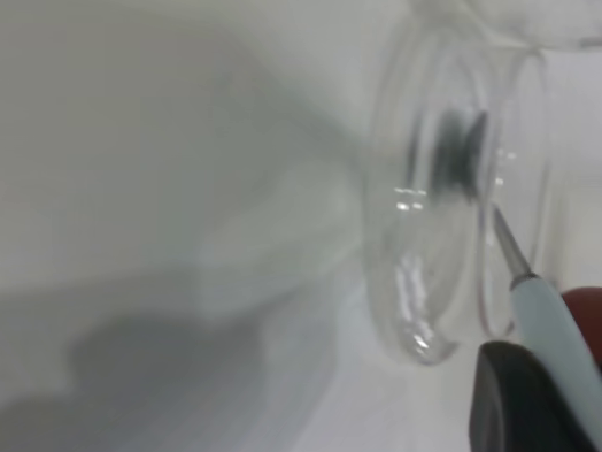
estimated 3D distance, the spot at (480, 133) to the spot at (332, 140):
11.2 centimetres
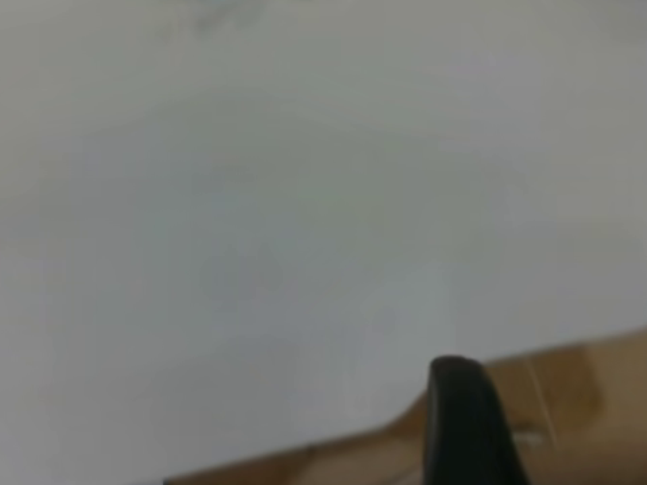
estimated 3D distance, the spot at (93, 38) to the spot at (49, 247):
14.8 centimetres
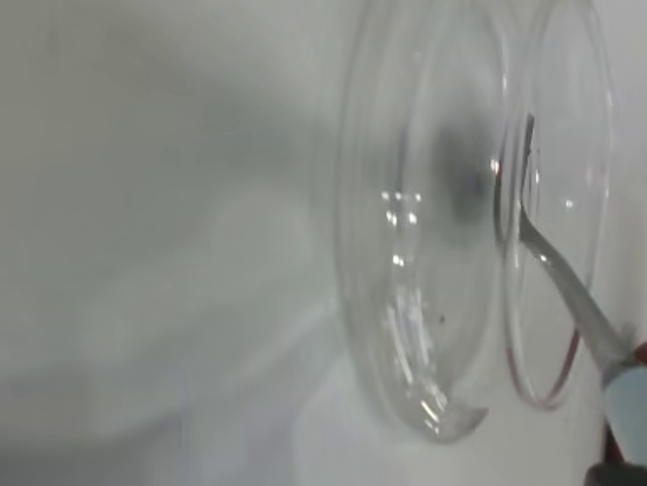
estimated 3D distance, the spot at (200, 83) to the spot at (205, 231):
1.8 centimetres
